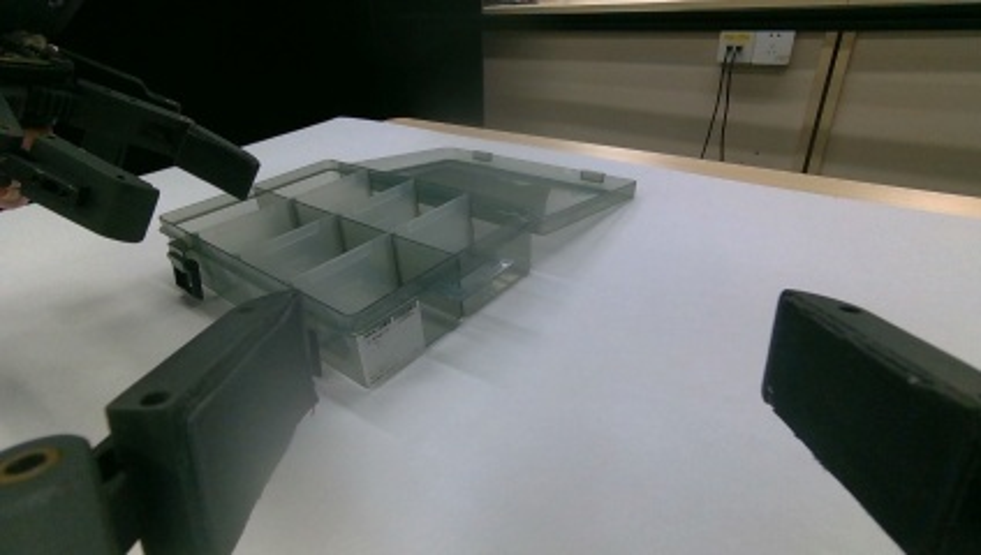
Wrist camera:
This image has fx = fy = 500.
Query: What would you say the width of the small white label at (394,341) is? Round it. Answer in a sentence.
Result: The real width of the small white label at (394,341) is roughly 3 centimeters.
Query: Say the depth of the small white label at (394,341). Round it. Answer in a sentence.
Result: The camera's distance to the small white label at (394,341) comes out to 22 centimeters.
